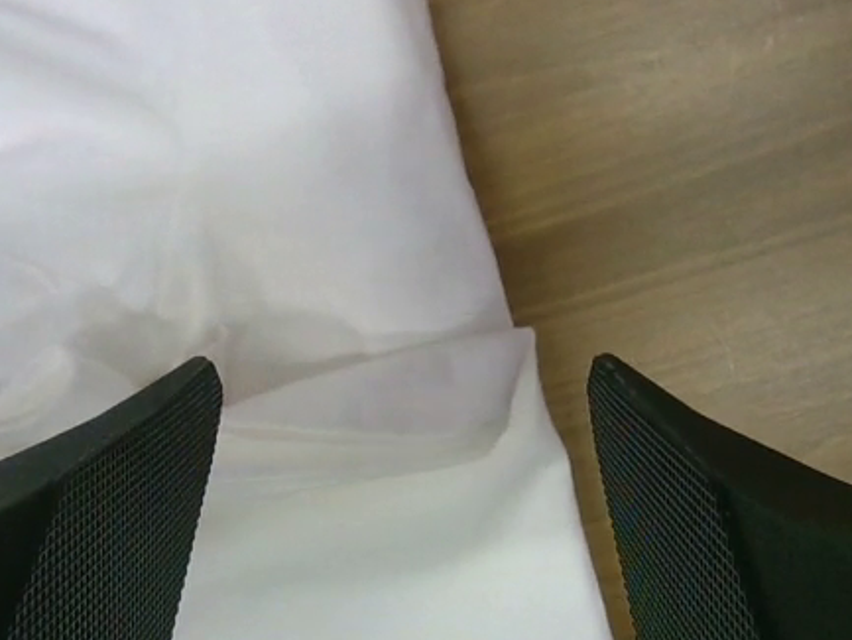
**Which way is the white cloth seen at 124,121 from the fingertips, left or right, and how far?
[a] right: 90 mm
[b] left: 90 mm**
b

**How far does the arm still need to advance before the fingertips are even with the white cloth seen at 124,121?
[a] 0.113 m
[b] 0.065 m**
a

